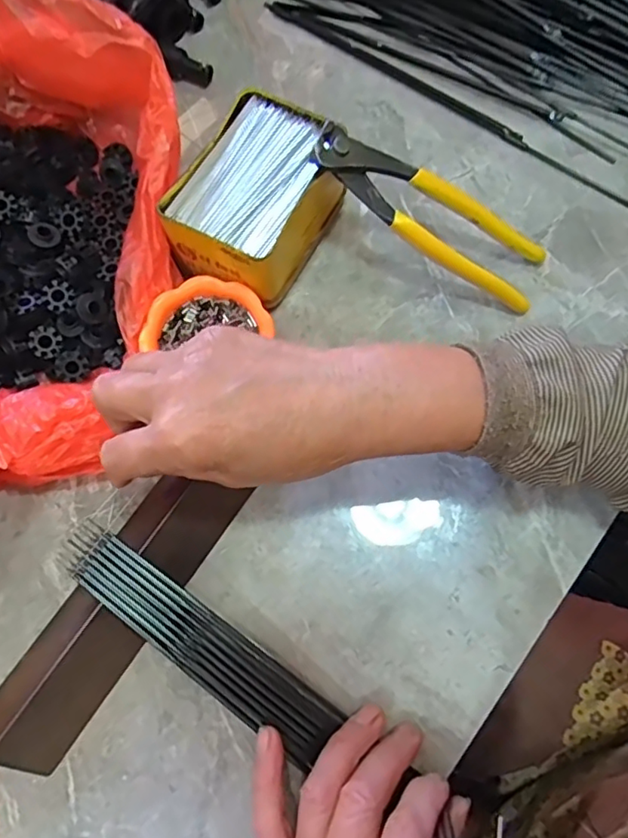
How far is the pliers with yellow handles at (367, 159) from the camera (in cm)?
36.1
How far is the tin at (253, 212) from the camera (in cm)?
37.3
